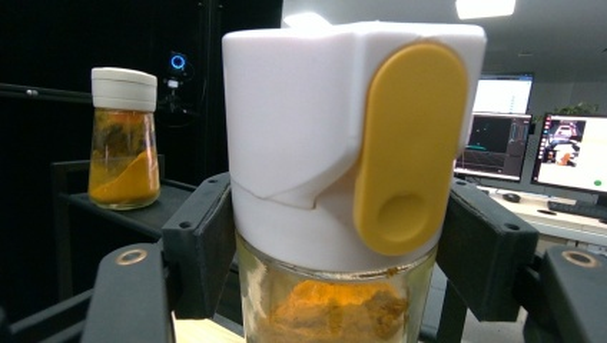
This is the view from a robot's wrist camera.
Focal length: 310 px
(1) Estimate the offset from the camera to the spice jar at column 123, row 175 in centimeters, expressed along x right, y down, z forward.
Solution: (-16.3, 0.3, 28.2)
